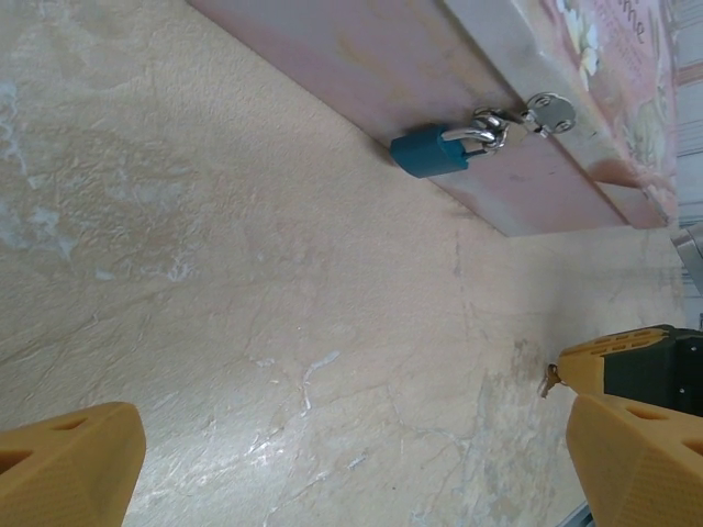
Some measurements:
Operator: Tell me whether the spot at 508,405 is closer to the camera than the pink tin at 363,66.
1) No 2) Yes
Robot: 1
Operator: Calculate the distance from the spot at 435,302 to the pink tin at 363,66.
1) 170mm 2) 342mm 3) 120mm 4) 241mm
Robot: 3
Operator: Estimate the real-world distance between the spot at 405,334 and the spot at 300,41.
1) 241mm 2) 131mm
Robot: 2
